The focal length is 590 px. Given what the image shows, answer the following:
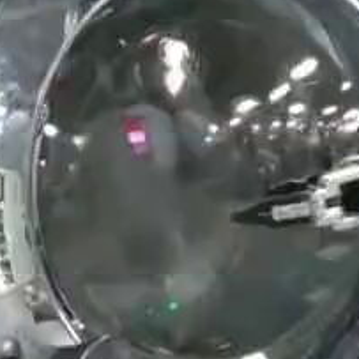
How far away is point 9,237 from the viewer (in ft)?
1.573

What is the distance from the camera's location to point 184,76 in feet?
2.008

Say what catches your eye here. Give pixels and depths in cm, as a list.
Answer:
- door [181, 144]: 61.4 cm

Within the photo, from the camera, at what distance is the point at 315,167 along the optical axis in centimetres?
62.6

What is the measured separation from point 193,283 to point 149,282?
0.048 metres

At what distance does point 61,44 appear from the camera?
500 millimetres

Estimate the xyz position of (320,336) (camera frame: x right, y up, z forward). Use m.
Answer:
(0.150, -0.166, 0.601)

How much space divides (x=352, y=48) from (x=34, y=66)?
0.319 metres

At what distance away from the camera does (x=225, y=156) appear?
62.4 cm

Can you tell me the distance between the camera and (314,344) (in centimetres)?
59.9

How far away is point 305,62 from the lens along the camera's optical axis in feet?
2.016

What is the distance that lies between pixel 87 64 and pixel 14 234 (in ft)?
0.607

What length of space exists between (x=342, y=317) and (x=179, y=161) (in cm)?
23.8

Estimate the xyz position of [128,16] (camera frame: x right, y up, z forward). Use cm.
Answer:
(-4.8, 15.4, 56.5)

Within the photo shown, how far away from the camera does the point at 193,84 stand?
2.019 ft
